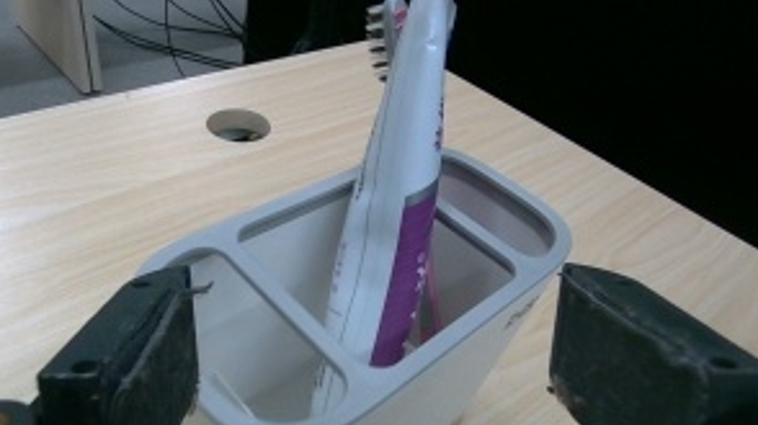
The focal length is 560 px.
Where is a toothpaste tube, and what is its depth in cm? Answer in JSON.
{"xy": [375, 289], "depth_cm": 19.6}
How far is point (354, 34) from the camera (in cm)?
137.0
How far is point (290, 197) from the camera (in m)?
0.195
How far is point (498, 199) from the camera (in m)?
0.223
